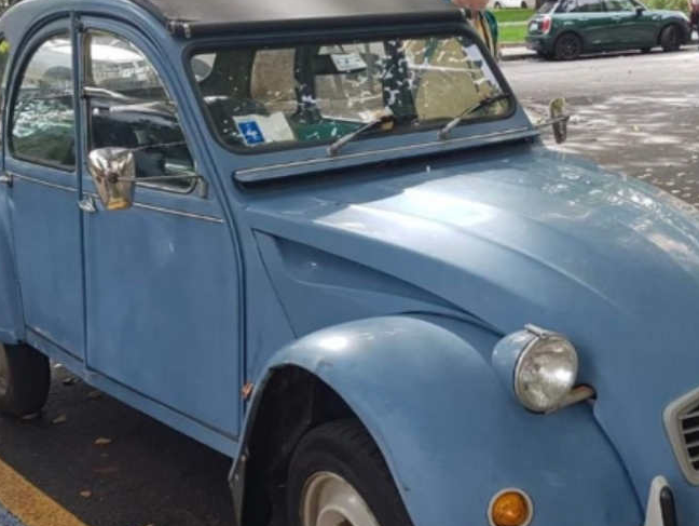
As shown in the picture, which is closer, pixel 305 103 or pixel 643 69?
pixel 305 103

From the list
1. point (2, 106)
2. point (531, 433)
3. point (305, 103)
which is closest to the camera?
point (531, 433)

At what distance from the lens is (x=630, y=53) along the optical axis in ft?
87.8

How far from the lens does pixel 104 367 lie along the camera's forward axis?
14.3 ft

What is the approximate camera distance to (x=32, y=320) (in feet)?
16.0

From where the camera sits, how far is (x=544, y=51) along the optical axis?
25.9m

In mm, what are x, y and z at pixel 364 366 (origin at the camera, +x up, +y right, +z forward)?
(-271, 38, 2894)

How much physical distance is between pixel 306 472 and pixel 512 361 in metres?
0.76

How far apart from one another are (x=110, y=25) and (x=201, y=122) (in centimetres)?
68

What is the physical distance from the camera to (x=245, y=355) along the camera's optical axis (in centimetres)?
363

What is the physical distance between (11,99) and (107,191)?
166cm

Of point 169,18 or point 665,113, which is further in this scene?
point 665,113

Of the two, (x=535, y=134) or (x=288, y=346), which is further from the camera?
(x=535, y=134)

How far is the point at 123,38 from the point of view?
13.5 ft

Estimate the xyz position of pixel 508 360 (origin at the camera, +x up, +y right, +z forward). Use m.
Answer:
(-0.24, 0.40, 2.76)

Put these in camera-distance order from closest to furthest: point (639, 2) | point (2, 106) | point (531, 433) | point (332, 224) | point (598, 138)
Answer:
point (531, 433) < point (332, 224) < point (2, 106) < point (598, 138) < point (639, 2)

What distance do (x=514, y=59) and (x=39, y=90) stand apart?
23.1m

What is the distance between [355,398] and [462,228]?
0.70 metres

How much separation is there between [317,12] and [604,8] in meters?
23.0

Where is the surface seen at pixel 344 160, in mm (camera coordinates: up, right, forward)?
(353, -16, 3851)

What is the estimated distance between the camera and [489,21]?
20.1 feet

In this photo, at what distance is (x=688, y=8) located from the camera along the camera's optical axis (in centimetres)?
3114

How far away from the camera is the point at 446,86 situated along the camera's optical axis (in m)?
4.38
